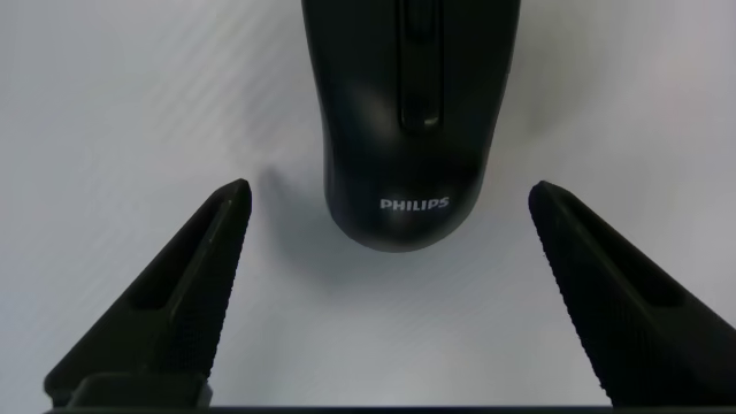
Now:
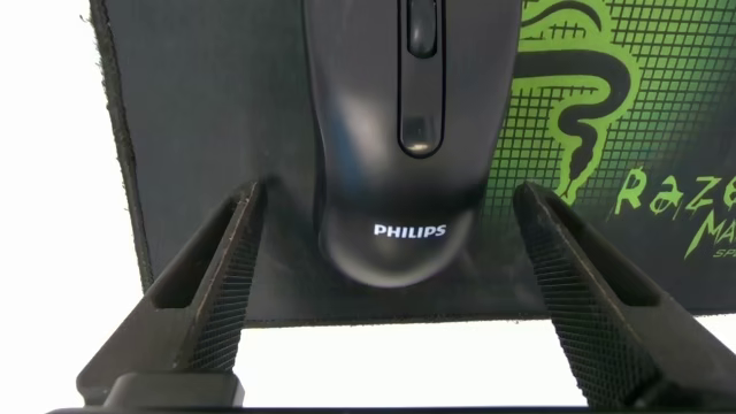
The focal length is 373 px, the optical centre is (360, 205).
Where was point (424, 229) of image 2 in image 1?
moved
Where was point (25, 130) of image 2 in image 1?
out of view
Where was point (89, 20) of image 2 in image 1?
out of view
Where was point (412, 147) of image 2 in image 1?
moved
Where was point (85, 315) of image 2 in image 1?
[731, 265]
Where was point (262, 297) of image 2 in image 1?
out of view
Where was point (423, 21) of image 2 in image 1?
moved
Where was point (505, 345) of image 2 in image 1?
out of view
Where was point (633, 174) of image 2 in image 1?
out of view
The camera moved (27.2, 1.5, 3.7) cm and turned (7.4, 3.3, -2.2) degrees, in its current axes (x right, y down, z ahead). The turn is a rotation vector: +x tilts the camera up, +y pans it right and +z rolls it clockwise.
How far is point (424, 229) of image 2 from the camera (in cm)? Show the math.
In image 1: it moved, so can't triangulate
Depth ≈ 10.9 cm
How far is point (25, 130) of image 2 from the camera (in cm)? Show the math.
In image 1: out of view, so can't triangulate
Depth ≈ 11.7 cm
